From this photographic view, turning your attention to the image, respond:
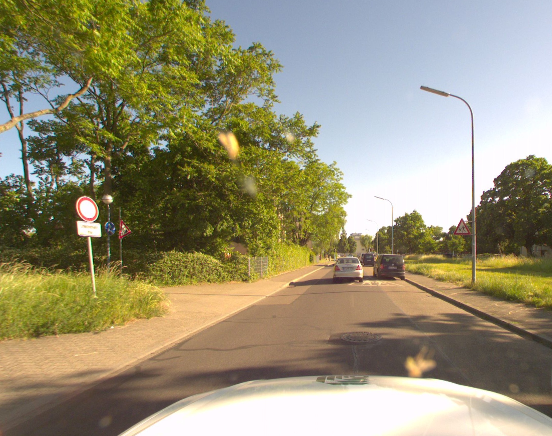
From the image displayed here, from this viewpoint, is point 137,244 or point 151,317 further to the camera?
point 137,244

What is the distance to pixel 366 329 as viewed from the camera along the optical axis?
6114mm

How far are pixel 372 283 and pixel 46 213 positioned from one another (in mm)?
15679

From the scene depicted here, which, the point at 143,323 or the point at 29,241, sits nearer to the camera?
the point at 143,323

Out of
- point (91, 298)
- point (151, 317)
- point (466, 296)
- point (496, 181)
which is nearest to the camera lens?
point (91, 298)

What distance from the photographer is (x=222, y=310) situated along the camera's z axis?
32.0 feet

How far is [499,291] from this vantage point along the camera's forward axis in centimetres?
1018

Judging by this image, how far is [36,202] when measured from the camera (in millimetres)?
19195

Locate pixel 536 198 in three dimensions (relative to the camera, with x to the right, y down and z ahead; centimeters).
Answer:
(3551, -287, 3846)

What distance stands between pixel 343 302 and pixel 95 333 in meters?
6.39

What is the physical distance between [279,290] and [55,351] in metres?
10.3

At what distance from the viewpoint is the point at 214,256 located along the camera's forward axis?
18334 millimetres

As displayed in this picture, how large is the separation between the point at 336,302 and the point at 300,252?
83.2 feet

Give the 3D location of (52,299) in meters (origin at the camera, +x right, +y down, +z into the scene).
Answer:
(-4.78, 1.83, 8.01)

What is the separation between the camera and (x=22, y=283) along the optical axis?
8.47m

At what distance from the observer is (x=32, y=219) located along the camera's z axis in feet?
62.4

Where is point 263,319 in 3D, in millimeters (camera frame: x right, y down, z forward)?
(-279, 2517, 8021)

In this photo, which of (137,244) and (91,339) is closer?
(91,339)

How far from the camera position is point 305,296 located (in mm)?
12341

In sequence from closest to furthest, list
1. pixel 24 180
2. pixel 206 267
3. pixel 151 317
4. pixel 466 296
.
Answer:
pixel 151 317 < pixel 466 296 < pixel 206 267 < pixel 24 180

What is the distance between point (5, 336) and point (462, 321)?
9.21 metres

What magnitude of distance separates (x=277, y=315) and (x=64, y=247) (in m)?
12.8

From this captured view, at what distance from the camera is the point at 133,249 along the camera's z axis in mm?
16753
